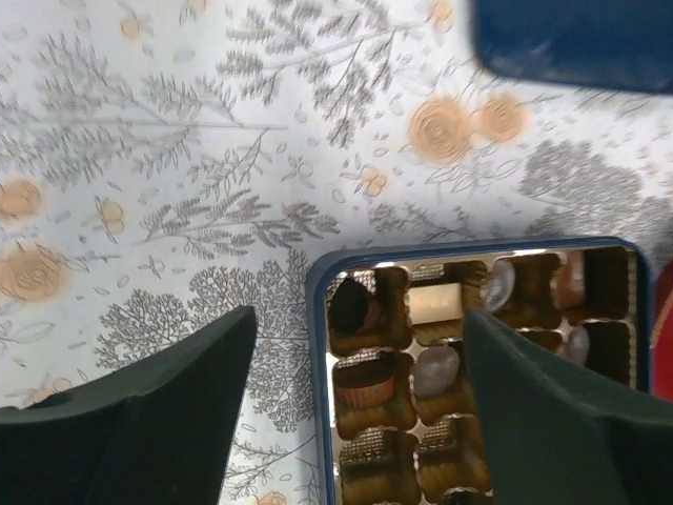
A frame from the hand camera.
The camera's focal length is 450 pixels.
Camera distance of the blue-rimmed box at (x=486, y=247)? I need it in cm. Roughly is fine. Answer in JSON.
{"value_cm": 22}
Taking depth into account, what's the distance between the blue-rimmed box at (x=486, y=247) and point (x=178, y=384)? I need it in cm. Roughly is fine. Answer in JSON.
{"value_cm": 17}
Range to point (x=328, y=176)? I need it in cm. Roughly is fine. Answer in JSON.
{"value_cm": 26}
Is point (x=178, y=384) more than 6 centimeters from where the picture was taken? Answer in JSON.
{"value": true}
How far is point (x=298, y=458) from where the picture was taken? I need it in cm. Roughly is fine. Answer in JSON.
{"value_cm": 27}
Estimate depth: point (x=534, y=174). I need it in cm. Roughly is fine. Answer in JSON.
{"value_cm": 28}
